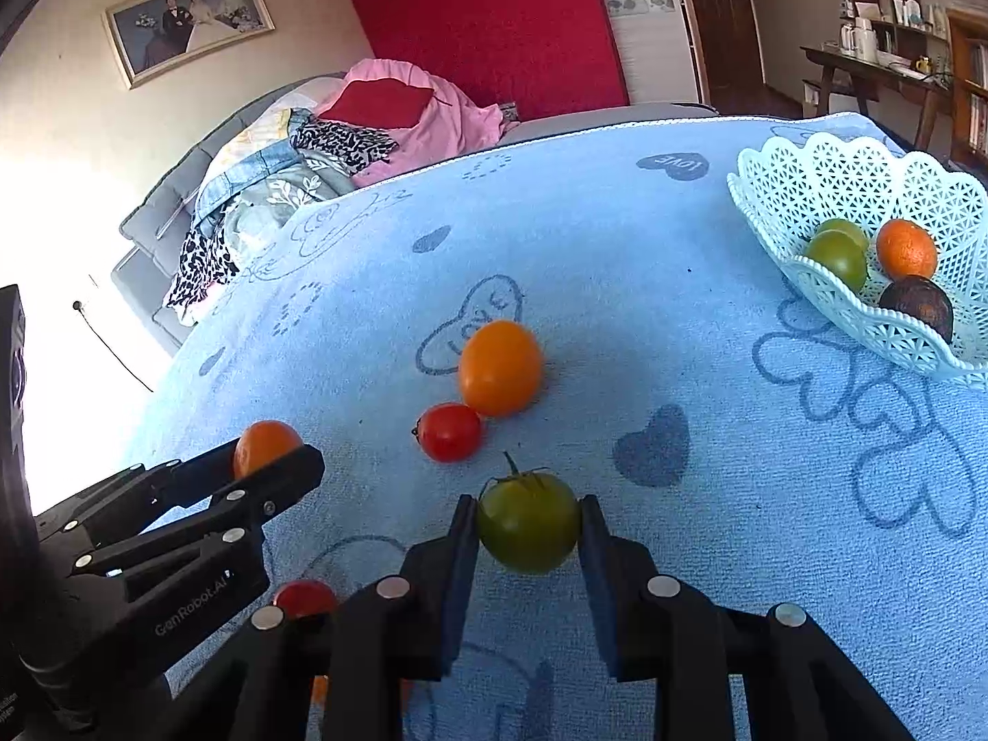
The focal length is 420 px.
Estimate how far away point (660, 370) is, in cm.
18.2
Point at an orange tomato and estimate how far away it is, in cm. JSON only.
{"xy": [500, 367], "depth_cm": 17.4}
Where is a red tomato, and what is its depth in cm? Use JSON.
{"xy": [449, 432], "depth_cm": 17.1}
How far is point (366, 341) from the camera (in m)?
0.26
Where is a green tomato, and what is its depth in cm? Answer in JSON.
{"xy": [529, 532], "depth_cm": 10.6}
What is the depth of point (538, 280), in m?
0.25
